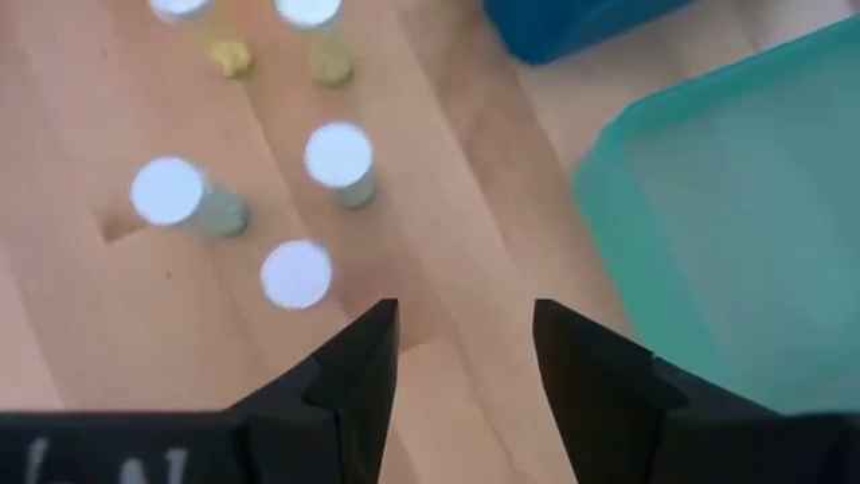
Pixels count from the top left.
Q: Does dragging the small pale bottle @ (x=178, y=200) rightward take it away from the middle of the image? Answer in JSON.
A: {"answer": "no"}
Q: In a horizontally flipped print of this photo, which half, left or right, should you tell a friend to check for the small pale bottle @ (x=178, y=200)? Answer in JSON.
A: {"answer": "right"}
